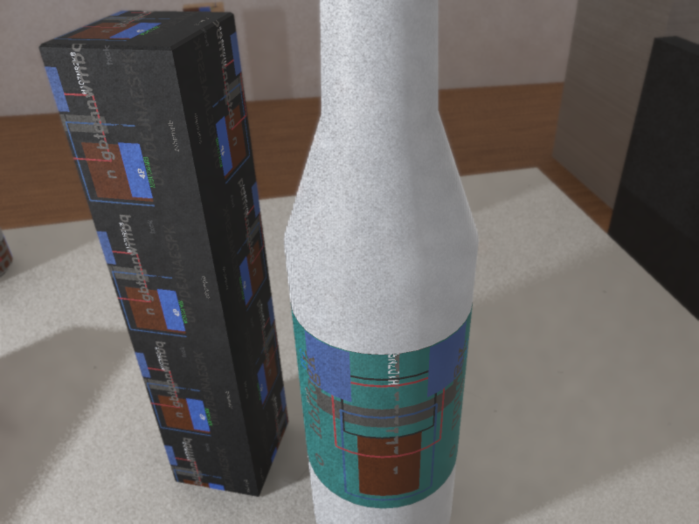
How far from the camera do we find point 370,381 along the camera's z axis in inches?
7.16

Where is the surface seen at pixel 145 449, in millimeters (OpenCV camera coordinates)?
(-99, 91, 293)

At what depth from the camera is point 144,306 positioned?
8.48 inches

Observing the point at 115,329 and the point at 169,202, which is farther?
the point at 115,329

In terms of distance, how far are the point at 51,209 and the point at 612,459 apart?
189.4cm

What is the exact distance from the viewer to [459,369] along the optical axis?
0.645ft

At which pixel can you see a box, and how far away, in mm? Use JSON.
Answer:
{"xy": [180, 230], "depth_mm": 192}

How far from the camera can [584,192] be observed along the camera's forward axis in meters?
1.816

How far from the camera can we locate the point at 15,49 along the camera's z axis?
2415 mm

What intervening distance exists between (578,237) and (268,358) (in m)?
0.274

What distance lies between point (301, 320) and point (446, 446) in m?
0.073

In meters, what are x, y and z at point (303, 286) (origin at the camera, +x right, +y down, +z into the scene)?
(-0.013, 0.007, 0.175)

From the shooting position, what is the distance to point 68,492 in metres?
0.274

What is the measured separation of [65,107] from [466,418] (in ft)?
0.741

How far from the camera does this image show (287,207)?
1.608 ft

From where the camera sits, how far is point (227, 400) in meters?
0.235

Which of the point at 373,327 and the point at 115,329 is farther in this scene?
the point at 115,329

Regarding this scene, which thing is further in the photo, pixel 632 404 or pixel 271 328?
pixel 632 404
